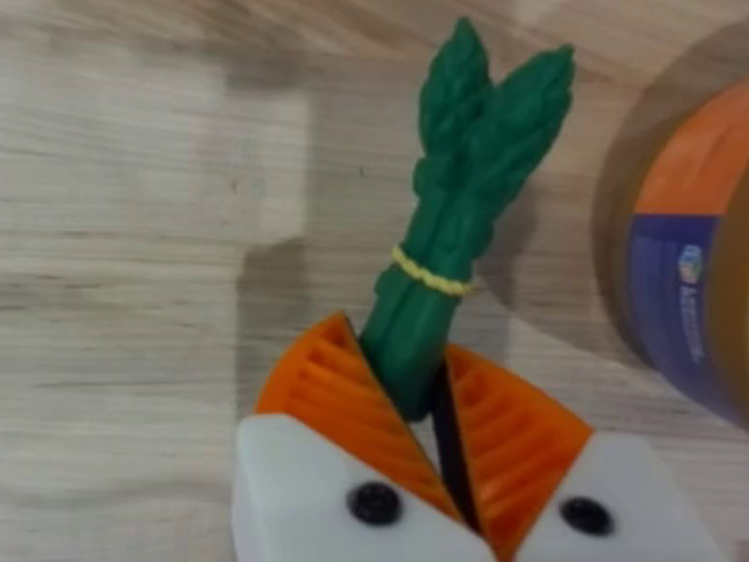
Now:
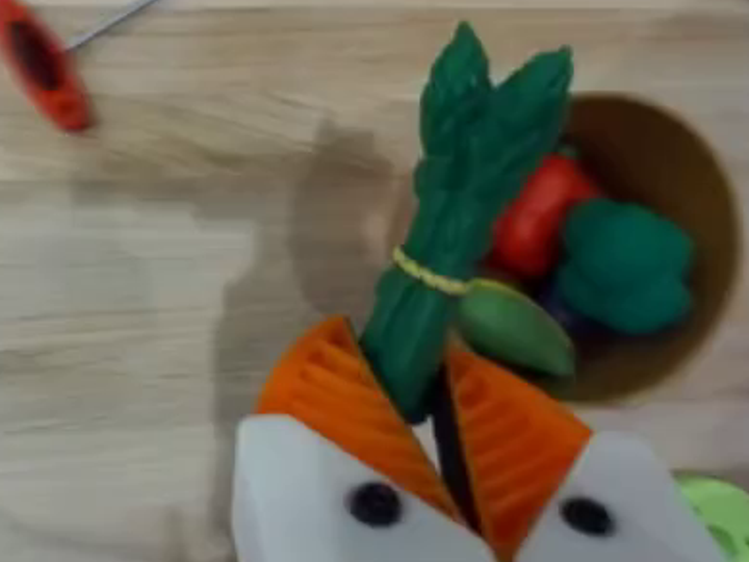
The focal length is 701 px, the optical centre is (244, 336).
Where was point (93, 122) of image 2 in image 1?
out of view
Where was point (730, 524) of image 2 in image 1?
out of view
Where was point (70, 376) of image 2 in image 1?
[122, 318]
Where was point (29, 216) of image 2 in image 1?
[84, 82]
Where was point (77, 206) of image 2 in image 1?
[155, 76]
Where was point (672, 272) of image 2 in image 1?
out of view
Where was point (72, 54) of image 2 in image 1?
out of view
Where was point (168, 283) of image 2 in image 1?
[273, 206]
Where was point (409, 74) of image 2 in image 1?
out of view
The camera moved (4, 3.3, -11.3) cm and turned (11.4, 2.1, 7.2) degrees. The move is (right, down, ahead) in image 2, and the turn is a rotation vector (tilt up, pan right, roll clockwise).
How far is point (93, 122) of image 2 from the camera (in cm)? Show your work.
Match in image 1: out of view, so can't triangulate
Estimated depth ≈ 37.8 cm
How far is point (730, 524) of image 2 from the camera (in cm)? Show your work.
Match in image 1: out of view, so can't triangulate
Estimated depth ≈ 39.6 cm
